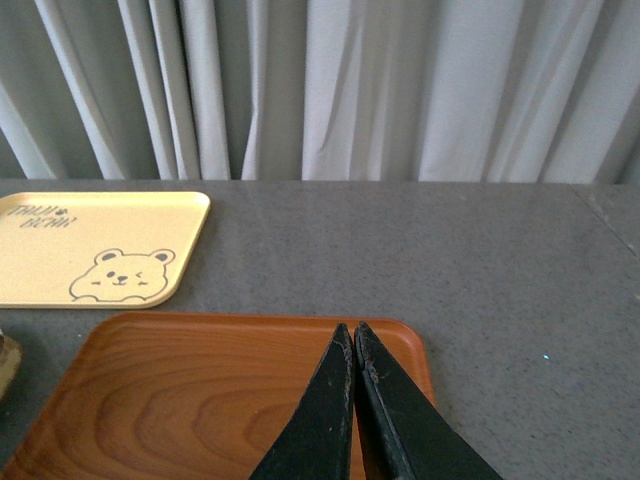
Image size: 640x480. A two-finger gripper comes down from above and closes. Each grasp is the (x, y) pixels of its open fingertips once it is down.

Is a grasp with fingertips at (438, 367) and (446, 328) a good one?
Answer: No

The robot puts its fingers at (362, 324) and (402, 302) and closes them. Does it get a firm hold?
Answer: No

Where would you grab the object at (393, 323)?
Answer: [[398, 354], [423, 338]]

